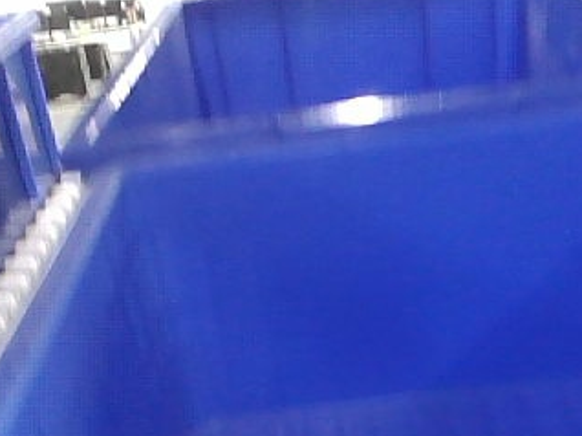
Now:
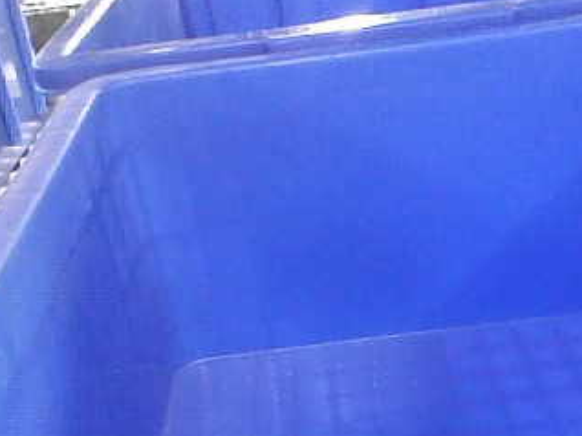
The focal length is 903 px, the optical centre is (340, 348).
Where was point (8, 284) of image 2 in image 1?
[43, 375]
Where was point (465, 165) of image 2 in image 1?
[470, 241]
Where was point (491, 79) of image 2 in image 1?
[495, 162]
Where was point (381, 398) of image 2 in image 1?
out of view
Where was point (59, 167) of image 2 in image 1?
[87, 253]
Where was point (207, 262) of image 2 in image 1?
[222, 331]
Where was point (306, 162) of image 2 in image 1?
[318, 237]
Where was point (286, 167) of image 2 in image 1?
[299, 242]
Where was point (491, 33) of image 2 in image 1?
[495, 120]
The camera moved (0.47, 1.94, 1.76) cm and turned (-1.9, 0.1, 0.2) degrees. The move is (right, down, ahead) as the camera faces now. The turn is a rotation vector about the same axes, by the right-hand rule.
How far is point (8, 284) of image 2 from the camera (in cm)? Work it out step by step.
In image 1: (43, 375)
Lens distortion: small
Without the rotation = (43, 375) rotated by (1.9, -0.1, -0.2) degrees = (41, 346)
Disparity in y = 346 - 284 = 62 px
Pixels from centre = 346 - 348 = -2 px
Depth = (focal length × move down - pixels from centre × move ahead) / disparity = (903 × 1.94 - (-2) × 1.76) / 62 = (1751.82 - (-3.52)) / 62 = 1755.34 / 62 = 28.3 cm
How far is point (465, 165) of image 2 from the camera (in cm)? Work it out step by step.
In image 1: (470, 241)
Lens distortion: small
Without the rotation = (470, 241) rotated by (1.9, -0.1, -0.2) degrees = (469, 210)
Disparity in y = 210 - 165 = 45 px
Pixels from centre = 210 - 348 = -138 px
Depth = (focal length × move down - pixels from centre × move ahead) / disparity = (903 × 1.94 - (-138) × 1.76) / 45 = (1751.82 - (-242.88)) / 45 = 1994.7 / 45 = 44.3 cm
